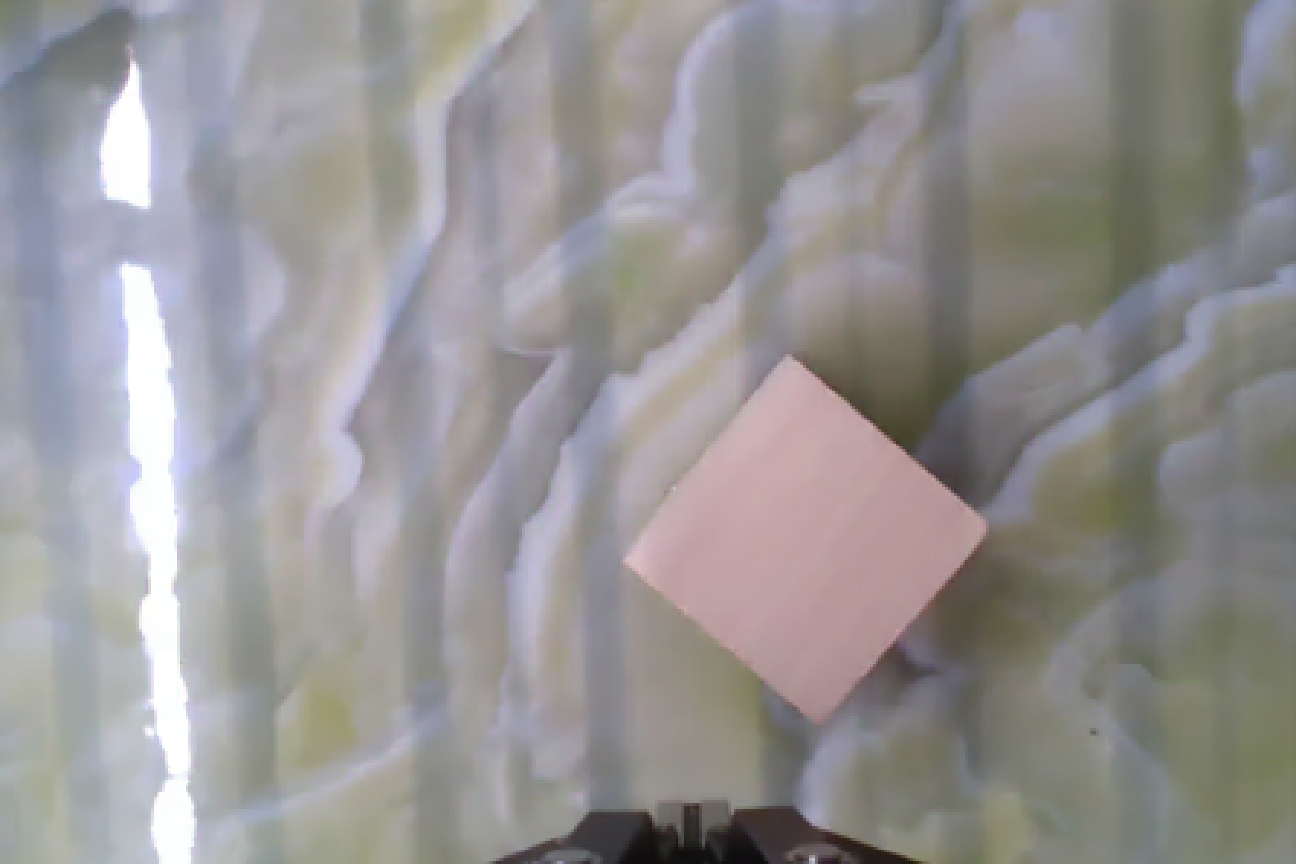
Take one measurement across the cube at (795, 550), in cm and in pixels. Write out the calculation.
Physical size ≈ 4.9 cm
Opposite edges: (719, 641), (888, 442)
Apparent size = √((888 - 719)² + (641 - 442)²) = 261 px
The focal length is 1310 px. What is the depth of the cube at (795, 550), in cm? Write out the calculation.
Depth = focal length × physical size / apparent size = 1310 × 4.9 / 261 = 24.6 cm
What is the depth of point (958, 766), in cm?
29.6
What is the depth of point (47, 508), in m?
0.29
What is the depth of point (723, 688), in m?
0.30
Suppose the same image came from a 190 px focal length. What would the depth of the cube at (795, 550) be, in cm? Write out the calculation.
Depth = focal length × physical size / apparent size = 190 × 4.9 / 261 = 3.6 cm
